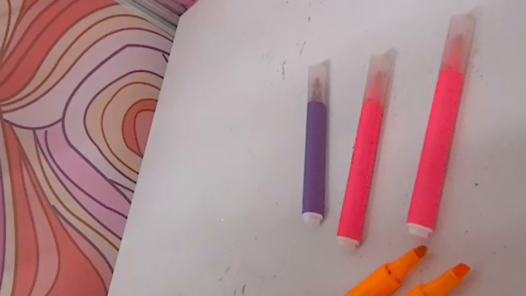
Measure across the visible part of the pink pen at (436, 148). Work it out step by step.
True size ~ 13.7 cm
Opposite edges: (418, 237), (465, 14)
Size in pixels = sqrt((465 - 418)**2 + (237 - 14)**2) = 228 px
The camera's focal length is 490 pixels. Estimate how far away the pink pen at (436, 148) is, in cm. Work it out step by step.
Distance from the camera = focal length * true size / size in pixels = 490 * 13.7 / 228 = 29.4 cm
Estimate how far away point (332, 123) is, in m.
0.392
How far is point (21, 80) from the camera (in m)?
0.683
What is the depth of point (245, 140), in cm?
49.3
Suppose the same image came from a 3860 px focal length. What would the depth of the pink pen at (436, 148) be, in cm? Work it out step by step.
Distance from the camera = focal length * true size / size in pixels = 3860 * 13.7 / 228 = 231.9 cm
